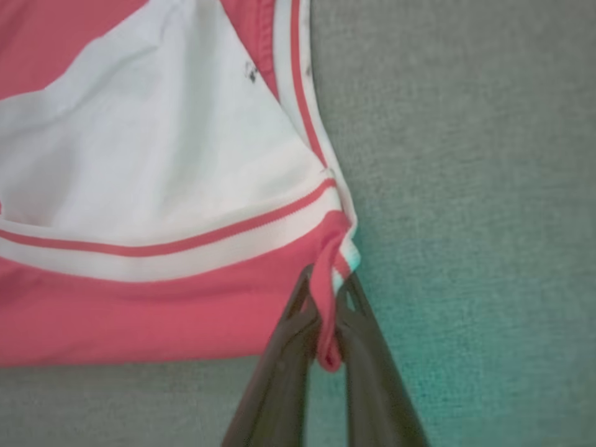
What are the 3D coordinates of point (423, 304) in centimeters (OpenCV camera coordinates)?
(4.4, 2.8, 10.2)

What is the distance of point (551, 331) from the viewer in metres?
0.09

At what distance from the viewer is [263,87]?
125mm

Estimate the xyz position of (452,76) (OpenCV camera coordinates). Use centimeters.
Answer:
(5.8, -5.5, 11.3)

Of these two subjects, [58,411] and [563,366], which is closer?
[563,366]

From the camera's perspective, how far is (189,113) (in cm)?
12.9

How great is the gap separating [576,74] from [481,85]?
0.110 feet

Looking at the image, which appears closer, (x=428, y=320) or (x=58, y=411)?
(x=428, y=320)

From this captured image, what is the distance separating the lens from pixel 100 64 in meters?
0.15

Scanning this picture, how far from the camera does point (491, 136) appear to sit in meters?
0.11

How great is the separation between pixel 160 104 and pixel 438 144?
4.44 inches

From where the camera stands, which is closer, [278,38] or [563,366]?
[563,366]

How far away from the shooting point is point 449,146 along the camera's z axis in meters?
0.11

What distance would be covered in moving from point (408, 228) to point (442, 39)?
0.07 metres

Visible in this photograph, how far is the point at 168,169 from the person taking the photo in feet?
0.41

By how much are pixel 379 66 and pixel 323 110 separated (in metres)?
0.03

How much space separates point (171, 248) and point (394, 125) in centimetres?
9.6

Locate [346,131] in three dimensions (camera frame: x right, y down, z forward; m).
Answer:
(0.019, -0.035, 0.119)

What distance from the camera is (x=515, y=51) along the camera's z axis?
0.360 feet

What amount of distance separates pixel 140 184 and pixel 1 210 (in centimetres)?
7.3

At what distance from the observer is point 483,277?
3.86 inches
